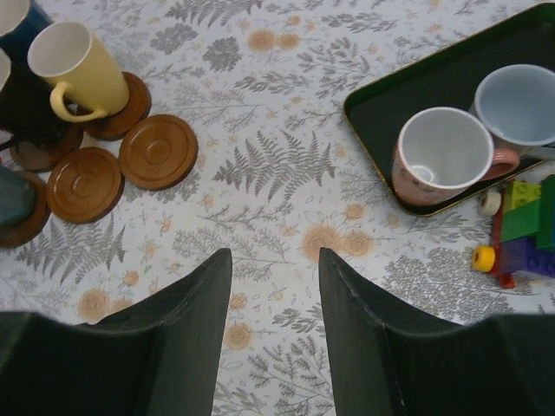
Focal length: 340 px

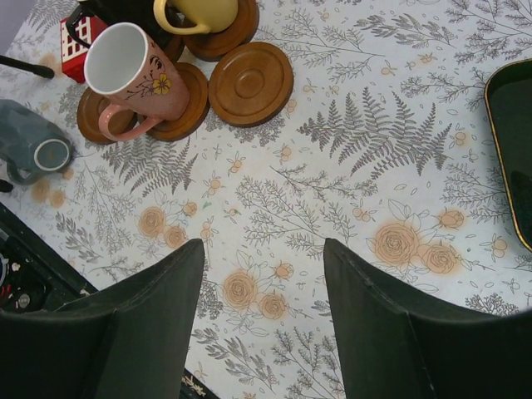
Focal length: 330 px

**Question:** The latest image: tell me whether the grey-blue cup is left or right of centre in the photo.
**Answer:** Left.

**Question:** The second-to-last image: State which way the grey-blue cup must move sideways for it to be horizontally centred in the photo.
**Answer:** Left.

